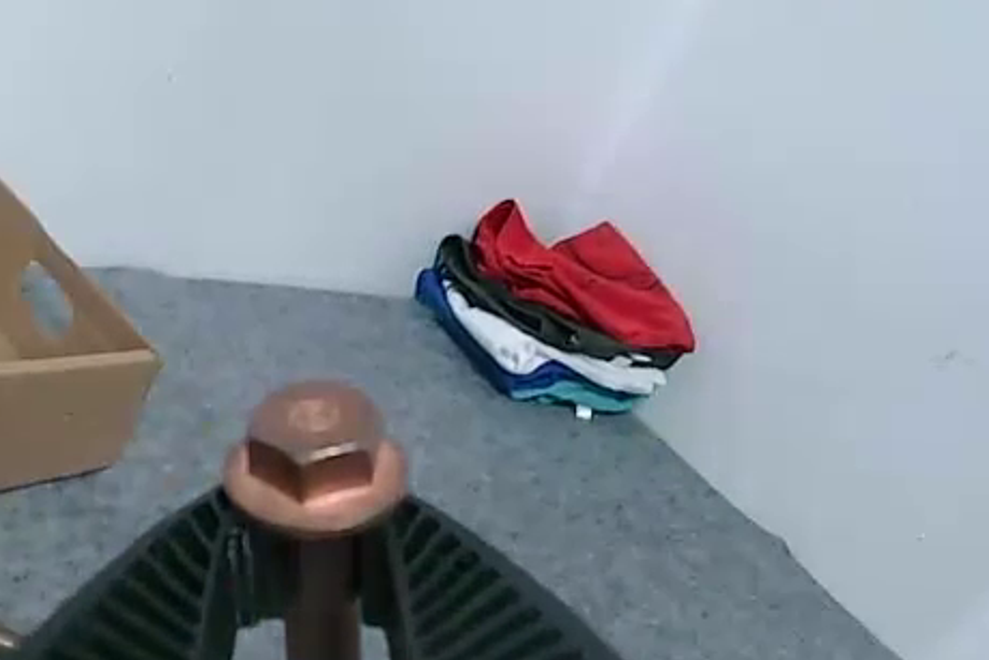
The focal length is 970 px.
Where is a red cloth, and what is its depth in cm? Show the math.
Position in the image: (592, 276)
Endpoints: (480, 223), (683, 312)
Apparent size = sqrt((683 - 480)**2 + (312 - 223)**2) = 222 px
Actual size ~ 18.0 cm
Depth = focal length * actual size / apparent size = 970 * 18.0 / 222 = 78.6 cm
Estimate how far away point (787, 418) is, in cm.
73.4
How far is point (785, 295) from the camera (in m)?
0.735
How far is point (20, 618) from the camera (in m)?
0.366
